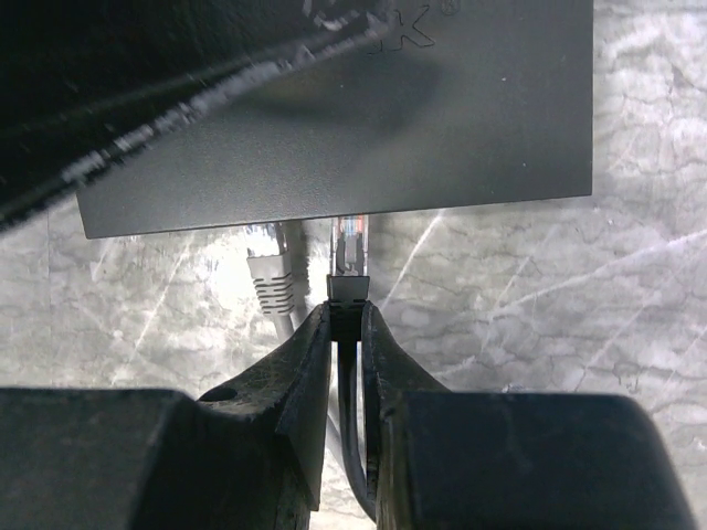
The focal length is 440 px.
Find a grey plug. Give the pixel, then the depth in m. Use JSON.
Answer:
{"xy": [268, 279], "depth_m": 0.149}

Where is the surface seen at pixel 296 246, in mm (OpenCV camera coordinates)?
(-24, -6, 161)

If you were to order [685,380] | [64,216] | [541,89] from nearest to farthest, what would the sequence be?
1. [541,89]
2. [685,380]
3. [64,216]

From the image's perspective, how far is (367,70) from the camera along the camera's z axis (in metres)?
0.121

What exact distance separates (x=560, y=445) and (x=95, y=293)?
0.192 m

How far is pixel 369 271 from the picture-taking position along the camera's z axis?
15.9 centimetres

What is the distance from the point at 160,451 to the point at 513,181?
0.371 feet

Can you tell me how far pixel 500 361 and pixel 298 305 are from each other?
78mm

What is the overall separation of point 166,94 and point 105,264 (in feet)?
0.447

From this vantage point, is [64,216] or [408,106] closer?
[408,106]

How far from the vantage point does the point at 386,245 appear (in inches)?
6.16

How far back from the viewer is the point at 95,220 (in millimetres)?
136

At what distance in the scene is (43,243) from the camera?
177 millimetres

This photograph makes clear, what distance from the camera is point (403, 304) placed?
0.525 ft

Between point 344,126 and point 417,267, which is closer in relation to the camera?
point 344,126

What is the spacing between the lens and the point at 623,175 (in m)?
0.140

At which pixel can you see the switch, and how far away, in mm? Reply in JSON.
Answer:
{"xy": [442, 122], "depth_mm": 121}

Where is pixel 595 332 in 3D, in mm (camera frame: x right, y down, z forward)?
(83, 25, 152)

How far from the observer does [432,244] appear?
0.154m
